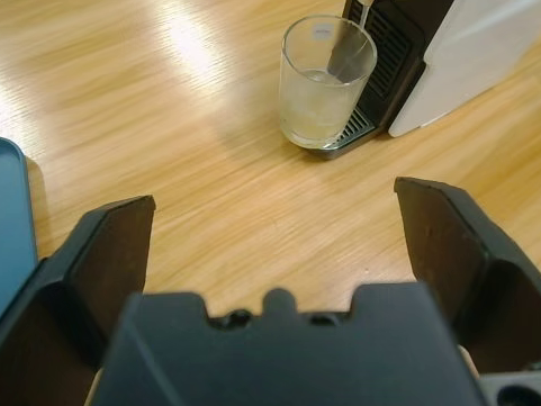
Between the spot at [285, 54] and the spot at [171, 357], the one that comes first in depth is the spot at [171, 357].
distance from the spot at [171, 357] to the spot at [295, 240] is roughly 10.0 inches
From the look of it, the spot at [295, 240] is 11.8 inches from the camera.
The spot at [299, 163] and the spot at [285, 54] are 4.3 inches apart.
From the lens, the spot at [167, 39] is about 15.7 inches away.
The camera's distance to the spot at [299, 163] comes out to 13.3 inches.
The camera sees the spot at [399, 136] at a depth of 14.2 inches.
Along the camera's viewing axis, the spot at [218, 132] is 13.7 inches out.
